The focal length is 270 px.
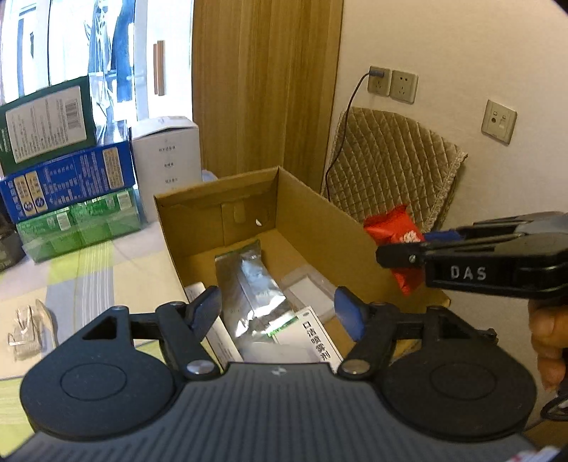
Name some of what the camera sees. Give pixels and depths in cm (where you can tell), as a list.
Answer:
- tabletop (107, 270): 38.4 cm
- clear plastic packet (307, 288)
- silver foil pouch (254, 281): 32.0 cm
- white carton (167, 160): 45.3 cm
- small clear plastic wrapper (26, 331)

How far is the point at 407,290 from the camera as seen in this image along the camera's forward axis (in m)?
0.176

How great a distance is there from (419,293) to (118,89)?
2.082 m

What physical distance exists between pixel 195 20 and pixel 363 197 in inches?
26.90

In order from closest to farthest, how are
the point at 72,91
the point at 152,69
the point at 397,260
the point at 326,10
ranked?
the point at 397,260
the point at 72,91
the point at 326,10
the point at 152,69

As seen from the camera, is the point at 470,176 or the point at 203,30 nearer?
the point at 203,30

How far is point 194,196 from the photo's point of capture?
372mm

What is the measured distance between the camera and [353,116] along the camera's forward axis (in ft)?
2.418

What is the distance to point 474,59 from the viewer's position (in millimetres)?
407

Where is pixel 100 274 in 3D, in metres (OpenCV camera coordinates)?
(-0.306, 0.081, 0.375)

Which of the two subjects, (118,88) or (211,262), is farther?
(118,88)

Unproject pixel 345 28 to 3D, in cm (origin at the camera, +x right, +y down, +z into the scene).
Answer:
(22.0, -65.8, 67.7)

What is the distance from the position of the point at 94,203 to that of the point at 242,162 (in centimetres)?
46.2

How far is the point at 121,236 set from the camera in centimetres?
45.5

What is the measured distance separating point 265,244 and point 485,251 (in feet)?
1.281

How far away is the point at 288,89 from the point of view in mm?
722

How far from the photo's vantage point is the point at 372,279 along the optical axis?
0.312 meters

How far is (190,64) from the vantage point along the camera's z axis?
52.6 centimetres
